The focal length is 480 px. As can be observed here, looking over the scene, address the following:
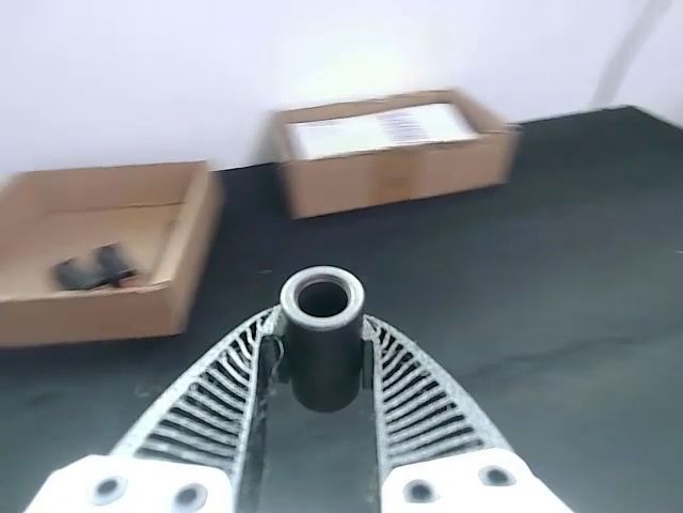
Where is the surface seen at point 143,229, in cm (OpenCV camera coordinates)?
(-15.8, -1.6, 39.9)

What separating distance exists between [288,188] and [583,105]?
1.213 feet

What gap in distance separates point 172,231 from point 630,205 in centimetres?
36.5

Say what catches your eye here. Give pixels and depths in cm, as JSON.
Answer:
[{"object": "dark grey sleeve", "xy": [321, 337], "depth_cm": 10.9}]

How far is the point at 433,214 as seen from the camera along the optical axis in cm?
39.5

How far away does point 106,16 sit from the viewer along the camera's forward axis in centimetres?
37.5

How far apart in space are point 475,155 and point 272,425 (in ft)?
0.898

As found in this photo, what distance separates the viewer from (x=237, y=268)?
1.162 feet

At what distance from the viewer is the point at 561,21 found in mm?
491

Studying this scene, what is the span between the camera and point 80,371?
28.5cm

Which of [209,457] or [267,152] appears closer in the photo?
[209,457]

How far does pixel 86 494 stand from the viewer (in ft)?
0.233

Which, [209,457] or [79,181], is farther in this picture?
[79,181]

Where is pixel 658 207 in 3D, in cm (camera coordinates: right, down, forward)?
(25.1, -3.2, 37.9)

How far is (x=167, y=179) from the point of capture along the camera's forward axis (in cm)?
40.7

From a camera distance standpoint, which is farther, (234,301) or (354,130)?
(354,130)

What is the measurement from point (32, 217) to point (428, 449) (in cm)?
42.2

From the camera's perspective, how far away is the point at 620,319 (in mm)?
292
